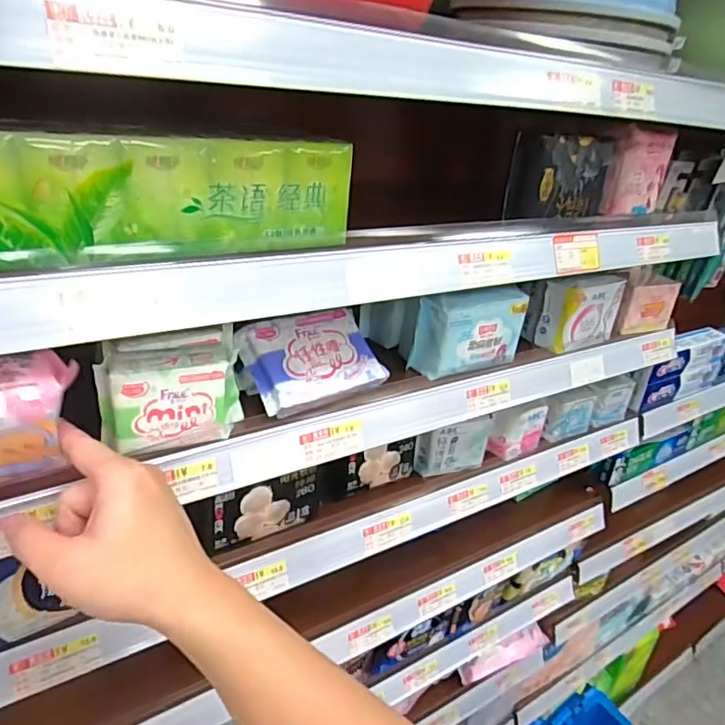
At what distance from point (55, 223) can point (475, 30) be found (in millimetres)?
493

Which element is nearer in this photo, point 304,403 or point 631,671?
point 304,403

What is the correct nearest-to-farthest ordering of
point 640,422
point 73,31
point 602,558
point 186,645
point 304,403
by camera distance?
1. point 73,31
2. point 186,645
3. point 304,403
4. point 640,422
5. point 602,558

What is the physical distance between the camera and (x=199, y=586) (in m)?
0.33

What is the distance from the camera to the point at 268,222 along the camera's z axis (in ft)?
1.31

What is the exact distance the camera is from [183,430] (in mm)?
427

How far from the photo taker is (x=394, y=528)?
62.6 cm

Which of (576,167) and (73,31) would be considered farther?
(576,167)

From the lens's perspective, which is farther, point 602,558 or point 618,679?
point 618,679

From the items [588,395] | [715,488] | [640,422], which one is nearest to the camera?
[588,395]

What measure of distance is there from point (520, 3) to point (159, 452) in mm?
543

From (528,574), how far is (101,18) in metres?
0.94

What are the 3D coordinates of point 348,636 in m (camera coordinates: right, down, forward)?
(-0.018, 0.343, 0.700)

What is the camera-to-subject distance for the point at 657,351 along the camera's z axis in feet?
2.61

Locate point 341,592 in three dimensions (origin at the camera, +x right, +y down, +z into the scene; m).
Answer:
(-0.029, 0.313, 0.761)

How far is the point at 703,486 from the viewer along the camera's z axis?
4.281 ft

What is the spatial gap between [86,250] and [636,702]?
2337 mm

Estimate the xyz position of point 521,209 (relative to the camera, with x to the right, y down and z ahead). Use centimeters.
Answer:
(15.8, -15.3, 55.9)

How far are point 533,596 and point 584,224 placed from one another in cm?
71.1

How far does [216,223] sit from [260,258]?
0.147 feet

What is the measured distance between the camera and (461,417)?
595mm

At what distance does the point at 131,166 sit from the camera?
0.33 meters

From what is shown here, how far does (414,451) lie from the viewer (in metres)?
0.67
